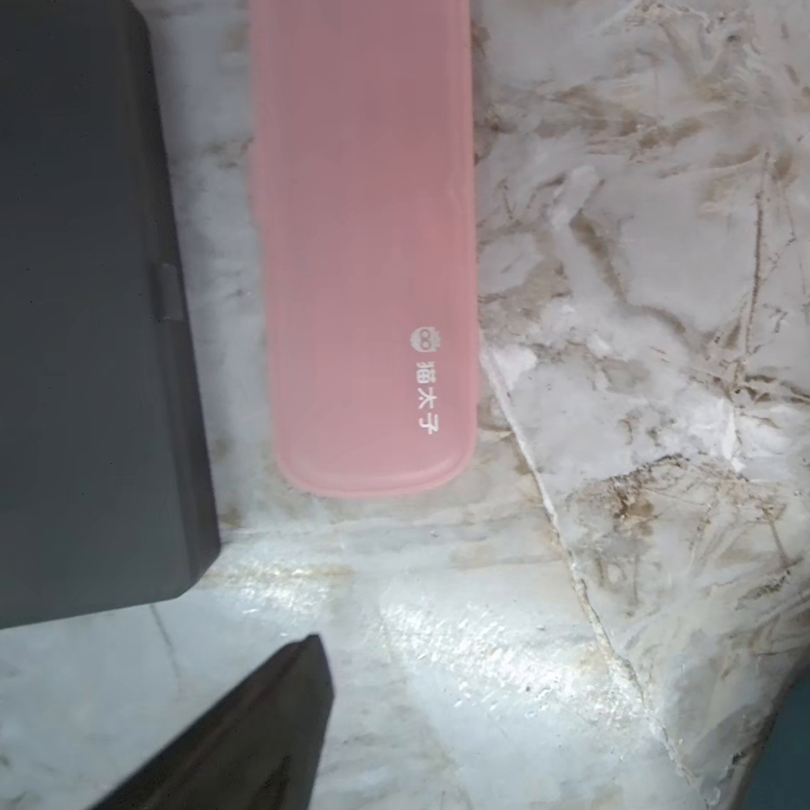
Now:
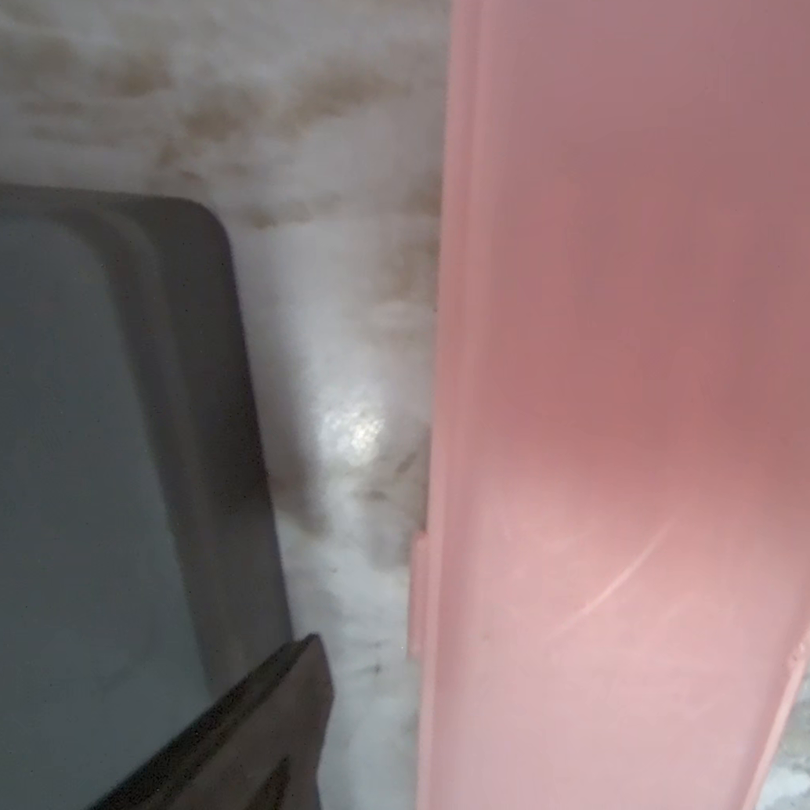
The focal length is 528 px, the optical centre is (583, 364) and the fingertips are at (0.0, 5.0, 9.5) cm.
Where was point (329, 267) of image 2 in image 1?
[198, 36]
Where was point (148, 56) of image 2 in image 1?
out of view
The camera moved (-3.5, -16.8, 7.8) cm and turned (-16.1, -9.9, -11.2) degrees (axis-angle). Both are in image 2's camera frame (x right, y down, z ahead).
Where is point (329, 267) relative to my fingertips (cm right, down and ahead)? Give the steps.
Same point in image 1: (198, 36)
Lens distortion: small, but non-square pixels can throw off triangulation
Depth ≈ 8.9 cm
Right of the camera = (x - centre x) × depth / focal length = (329 - 583) × 8.9 / 528 = -4.3 cm
Down from the camera = (y - centre y) × depth / focal length = (267 - 364) × 8.9 / 528 = -1.6 cm
From the fingertips = (right, down, depth) - fingertips = (-4.3, -1.6, 8.9) - (0.0, 5.0, 9.5) = (-4.3, -6.6, -0.6) cm
Would the fingertips close on that exact spot? no
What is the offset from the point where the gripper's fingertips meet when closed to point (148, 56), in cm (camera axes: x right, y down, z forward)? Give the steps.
Same point in image 1: out of view, so can't triangulate
Depth ≈ 7.8 cm
Right of the camera ≈ -6.4 cm
Down from the camera ≈ -4.3 cm
From the fingertips = (right, down, depth) - fingertips = (-6.4, -4.3, 7.8) - (0.0, 5.0, 9.5) = (-6.4, -9.3, -1.7) cm
Would the fingertips close on that exact spot? no
